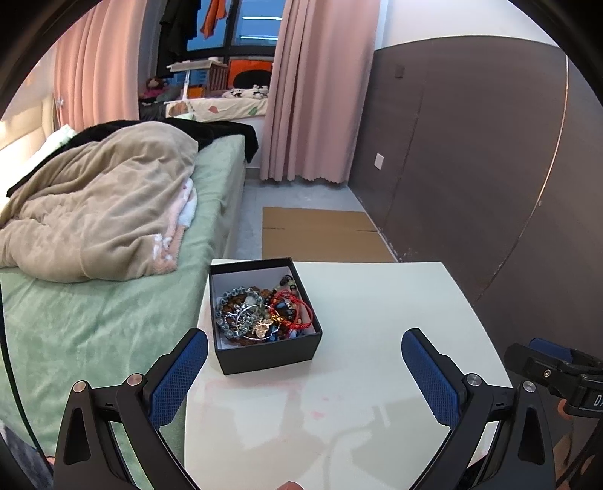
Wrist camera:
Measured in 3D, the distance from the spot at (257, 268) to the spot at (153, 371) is twenty-two centimetres.
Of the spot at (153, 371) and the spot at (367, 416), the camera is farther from the spot at (367, 416).
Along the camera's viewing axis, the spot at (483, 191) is fifty-eight centimetres out.
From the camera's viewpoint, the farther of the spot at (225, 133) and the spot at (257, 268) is the spot at (225, 133).
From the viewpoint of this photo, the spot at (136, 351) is twenty-one centimetres away.
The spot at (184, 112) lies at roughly one hundred twenty-four centimetres from the camera.
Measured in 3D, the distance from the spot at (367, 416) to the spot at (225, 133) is one hundred twenty-seven centimetres.
